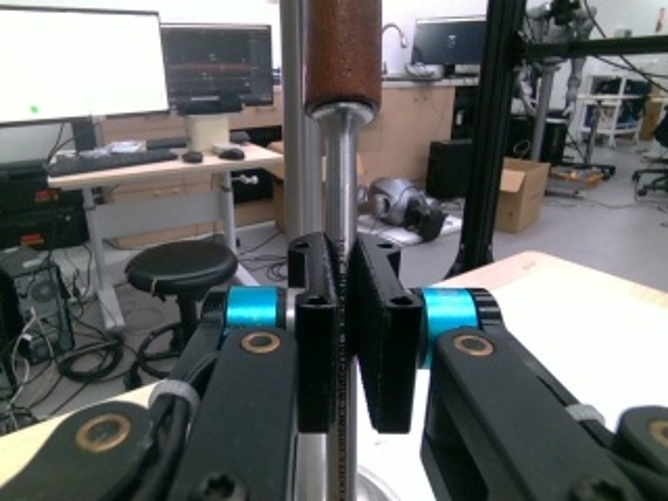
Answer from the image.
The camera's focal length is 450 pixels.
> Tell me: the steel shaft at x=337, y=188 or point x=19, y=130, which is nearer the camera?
the steel shaft at x=337, y=188
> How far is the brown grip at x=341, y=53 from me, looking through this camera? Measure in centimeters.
approx. 9.7 centimetres
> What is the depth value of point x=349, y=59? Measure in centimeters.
approx. 9.7 centimetres
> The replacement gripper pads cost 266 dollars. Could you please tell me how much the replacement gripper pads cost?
266 dollars
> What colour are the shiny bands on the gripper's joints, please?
Bright blue
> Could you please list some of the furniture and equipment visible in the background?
Monitors, desk, keyboard, stool, cardboard box
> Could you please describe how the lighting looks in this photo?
The room is brightly lit, and the monitor screen at the upper left looks washed out to white.
